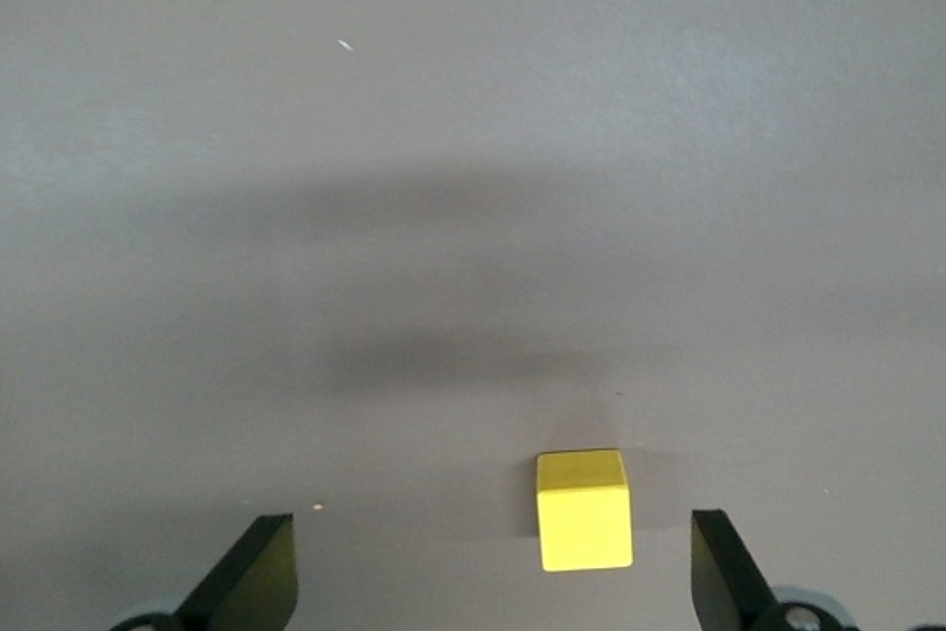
Q: how wide would u say the block @ [586, 510] is
Use mm.
A: 52 mm
Q: Camera-to-block @ [586, 510] range in mm?
A: 366 mm
